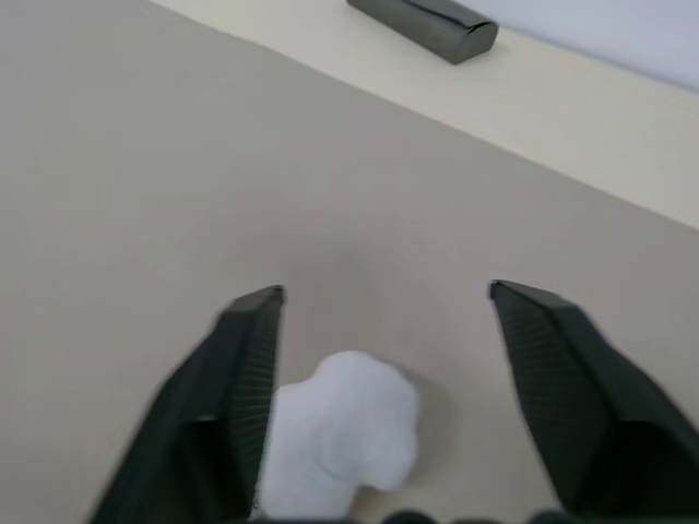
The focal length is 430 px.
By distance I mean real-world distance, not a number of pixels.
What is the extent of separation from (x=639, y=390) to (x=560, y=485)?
0.87 inches

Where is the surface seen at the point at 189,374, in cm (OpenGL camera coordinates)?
(-2.4, -1.8, -6.6)

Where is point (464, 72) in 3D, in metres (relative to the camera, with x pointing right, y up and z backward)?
(0.111, 0.174, -0.393)

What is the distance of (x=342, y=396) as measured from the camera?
0.164 metres

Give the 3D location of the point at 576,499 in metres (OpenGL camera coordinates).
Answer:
(0.038, -0.039, -0.069)

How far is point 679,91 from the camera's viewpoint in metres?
0.404

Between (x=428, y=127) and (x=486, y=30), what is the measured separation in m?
0.165

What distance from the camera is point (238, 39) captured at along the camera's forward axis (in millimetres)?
389

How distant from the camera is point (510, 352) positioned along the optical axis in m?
0.095

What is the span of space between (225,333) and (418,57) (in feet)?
1.312

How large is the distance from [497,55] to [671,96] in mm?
164

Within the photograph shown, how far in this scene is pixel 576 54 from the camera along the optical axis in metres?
0.450

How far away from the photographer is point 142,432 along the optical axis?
6.1 centimetres

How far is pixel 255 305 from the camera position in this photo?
0.084 meters

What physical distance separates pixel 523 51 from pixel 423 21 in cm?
10.8

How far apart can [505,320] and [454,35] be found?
373mm

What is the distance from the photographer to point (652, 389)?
64 mm

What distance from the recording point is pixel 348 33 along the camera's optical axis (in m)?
0.421
